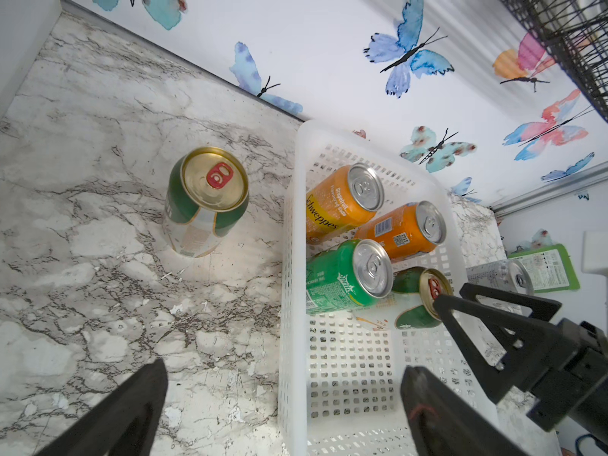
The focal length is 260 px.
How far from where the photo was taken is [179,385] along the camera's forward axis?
9.12 inches

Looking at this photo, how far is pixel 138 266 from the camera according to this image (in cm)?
24.3

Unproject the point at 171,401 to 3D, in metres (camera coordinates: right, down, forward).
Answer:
(-0.123, 0.150, 0.224)

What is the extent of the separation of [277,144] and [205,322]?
26.0cm

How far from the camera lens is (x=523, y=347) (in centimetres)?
18.5

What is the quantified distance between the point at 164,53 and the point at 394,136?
0.407m

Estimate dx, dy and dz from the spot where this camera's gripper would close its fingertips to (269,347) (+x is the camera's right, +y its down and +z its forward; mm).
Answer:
(-33, 77, 195)

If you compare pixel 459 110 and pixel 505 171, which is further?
pixel 505 171

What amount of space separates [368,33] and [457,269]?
0.318 m

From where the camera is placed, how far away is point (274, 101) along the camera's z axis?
16.96 inches

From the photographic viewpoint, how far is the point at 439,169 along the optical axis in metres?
0.590

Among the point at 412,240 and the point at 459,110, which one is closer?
the point at 412,240

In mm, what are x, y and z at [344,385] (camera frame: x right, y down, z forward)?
(50, 188, 328)

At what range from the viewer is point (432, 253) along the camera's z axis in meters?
0.378

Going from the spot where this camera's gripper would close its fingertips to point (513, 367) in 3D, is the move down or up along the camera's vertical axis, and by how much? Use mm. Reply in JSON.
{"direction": "down", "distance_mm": 36}

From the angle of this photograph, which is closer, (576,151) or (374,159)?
(374,159)

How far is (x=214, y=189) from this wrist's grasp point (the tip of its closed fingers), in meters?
0.141

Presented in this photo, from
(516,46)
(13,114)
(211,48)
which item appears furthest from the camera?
(516,46)

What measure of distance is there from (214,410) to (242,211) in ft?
0.611

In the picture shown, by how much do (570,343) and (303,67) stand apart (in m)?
0.400

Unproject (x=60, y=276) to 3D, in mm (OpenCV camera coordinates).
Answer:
(-216, 40, 208)

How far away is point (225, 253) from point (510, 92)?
1.653 feet

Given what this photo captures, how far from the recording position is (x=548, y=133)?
0.521 m

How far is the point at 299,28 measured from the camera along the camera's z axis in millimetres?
346

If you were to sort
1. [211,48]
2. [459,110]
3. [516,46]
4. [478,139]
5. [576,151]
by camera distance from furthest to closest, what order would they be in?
1. [576,151]
2. [478,139]
3. [459,110]
4. [516,46]
5. [211,48]

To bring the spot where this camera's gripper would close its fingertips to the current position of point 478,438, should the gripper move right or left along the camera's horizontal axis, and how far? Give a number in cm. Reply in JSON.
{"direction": "right", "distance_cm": 5.0}

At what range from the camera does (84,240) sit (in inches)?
8.86
